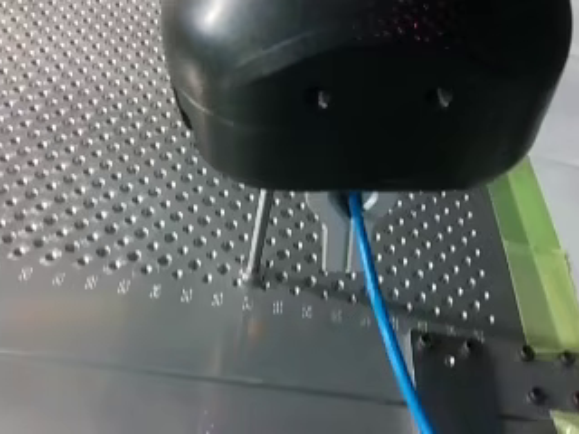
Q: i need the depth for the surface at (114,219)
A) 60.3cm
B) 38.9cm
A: B)
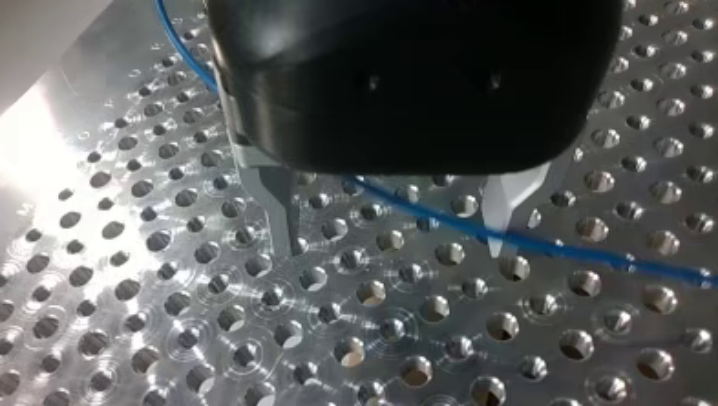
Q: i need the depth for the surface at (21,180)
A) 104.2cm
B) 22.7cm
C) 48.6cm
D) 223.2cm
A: B)
